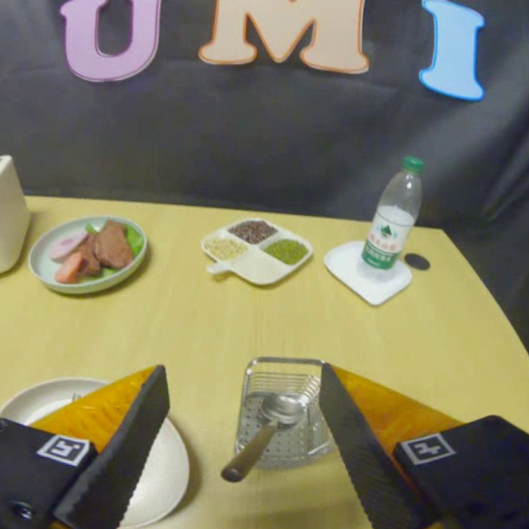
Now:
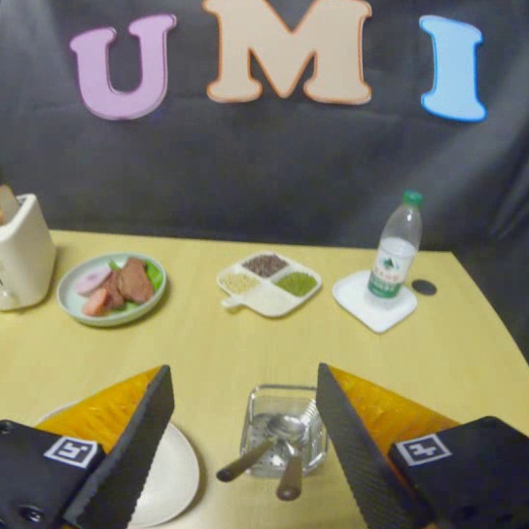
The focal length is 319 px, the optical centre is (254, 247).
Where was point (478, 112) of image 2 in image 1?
[476, 91]
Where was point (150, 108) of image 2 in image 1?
[137, 70]
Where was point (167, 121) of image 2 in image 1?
[155, 84]
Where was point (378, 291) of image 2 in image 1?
[373, 261]
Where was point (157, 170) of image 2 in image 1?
[140, 134]
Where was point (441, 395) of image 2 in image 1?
[440, 374]
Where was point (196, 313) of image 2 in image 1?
[179, 280]
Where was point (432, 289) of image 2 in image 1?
[425, 264]
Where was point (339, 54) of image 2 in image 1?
[339, 24]
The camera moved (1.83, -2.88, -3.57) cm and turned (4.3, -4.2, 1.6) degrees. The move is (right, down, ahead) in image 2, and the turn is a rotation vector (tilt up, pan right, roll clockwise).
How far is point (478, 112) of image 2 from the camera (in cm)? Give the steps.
Same point in image 1: (476, 91)
Lens distortion: too large to triangulate
Depth ≈ 56.2 cm
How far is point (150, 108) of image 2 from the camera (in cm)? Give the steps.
Same point in image 1: (137, 70)
Lens distortion: too large to triangulate
Depth ≈ 68.3 cm
